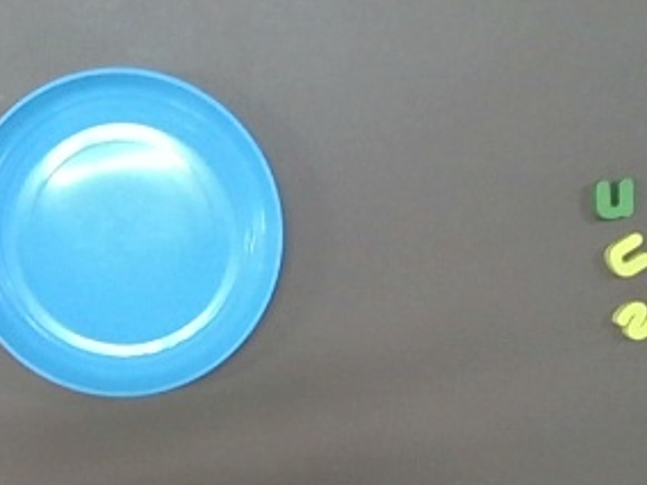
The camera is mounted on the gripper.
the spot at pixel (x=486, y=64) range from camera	581 mm
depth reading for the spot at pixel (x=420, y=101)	575 mm
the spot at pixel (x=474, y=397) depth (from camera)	590 mm
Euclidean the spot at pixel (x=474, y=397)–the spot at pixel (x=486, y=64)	208 mm
